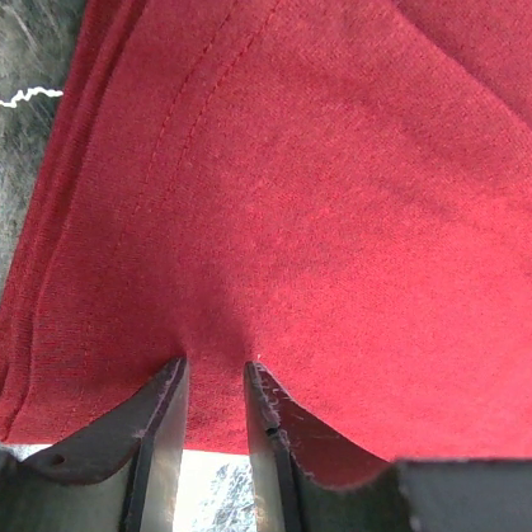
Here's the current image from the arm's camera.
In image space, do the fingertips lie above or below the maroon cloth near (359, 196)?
below
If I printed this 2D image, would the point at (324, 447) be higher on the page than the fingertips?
no
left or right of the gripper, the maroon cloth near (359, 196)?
right
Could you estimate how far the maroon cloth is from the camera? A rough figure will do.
about 0.14 m
